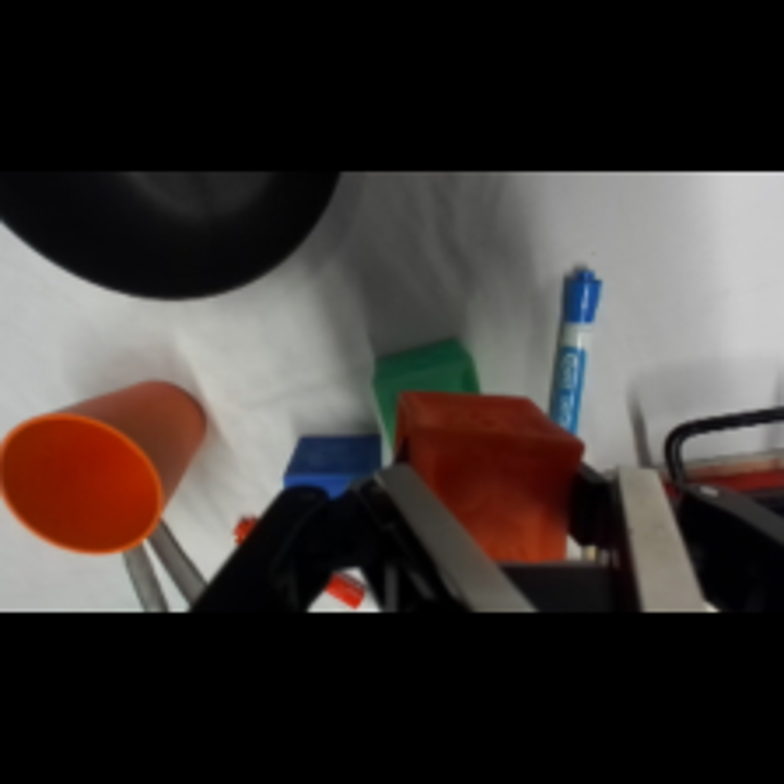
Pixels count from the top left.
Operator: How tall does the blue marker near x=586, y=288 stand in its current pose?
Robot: Approx. 1.6 cm.
